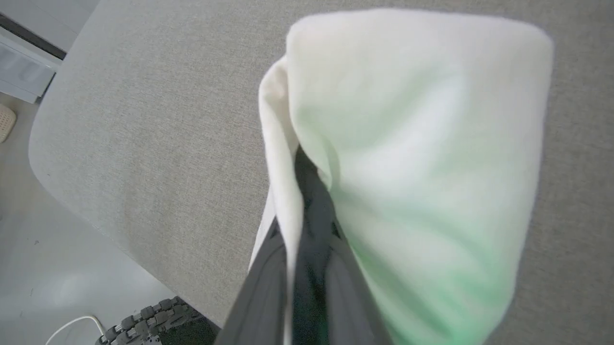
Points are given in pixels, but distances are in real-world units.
- point-to-point distance the spot at <534, 301>–the spot at <94, 126>: 18.0 inches.
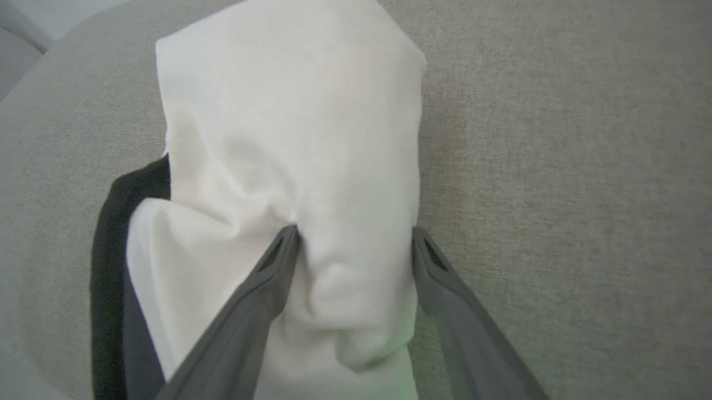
- point-to-point distance the spot at <635, 255>–the spot at <649, 201>: 1.1 inches.
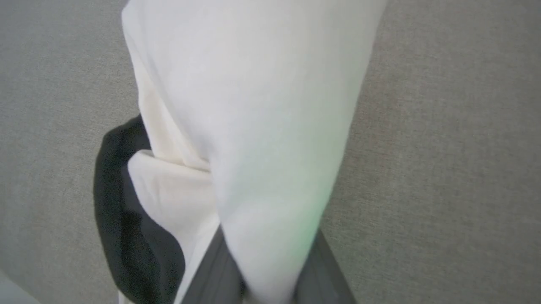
- point-to-point distance the spot at <465, 170>–the spot at <476, 115>: 2.0 inches.
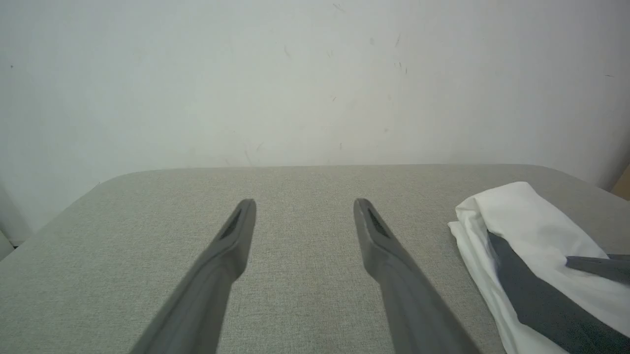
- point-to-point distance the spot at <326, 124>–the spot at <506, 39>: 19.9 inches.
